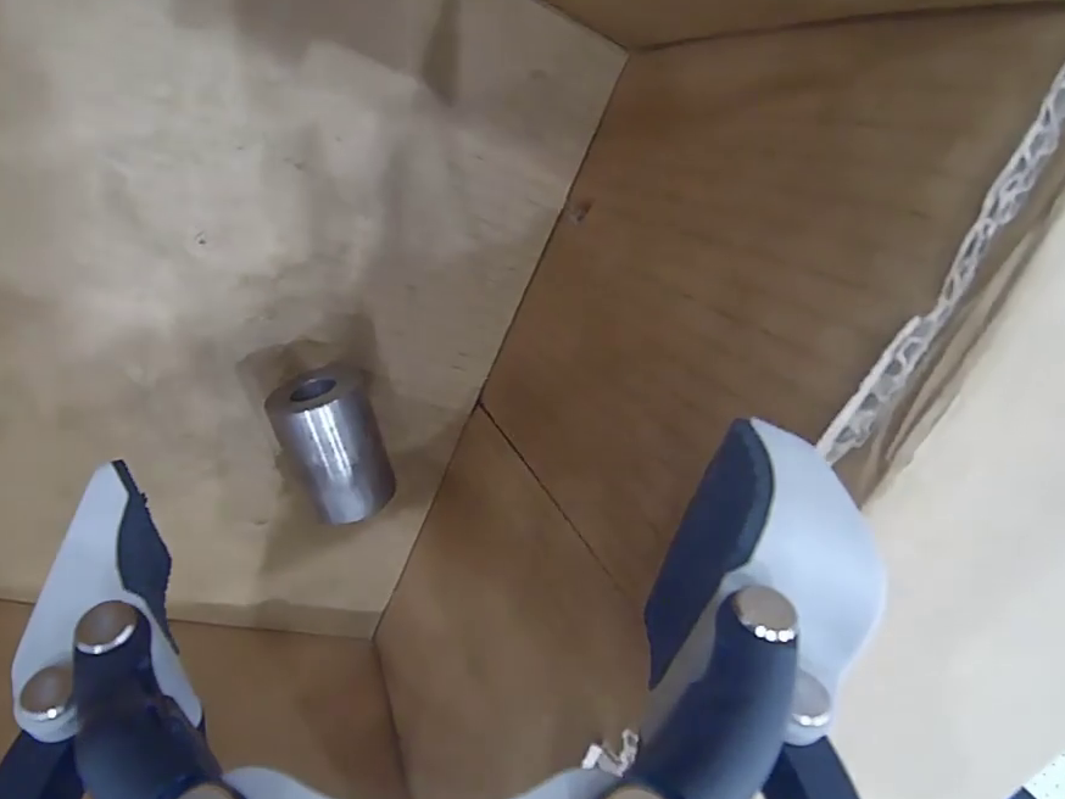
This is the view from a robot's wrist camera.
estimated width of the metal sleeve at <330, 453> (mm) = 34
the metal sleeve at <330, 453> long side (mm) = 59
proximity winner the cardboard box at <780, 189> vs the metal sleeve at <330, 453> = cardboard box
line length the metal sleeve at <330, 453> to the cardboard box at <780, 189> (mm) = 161
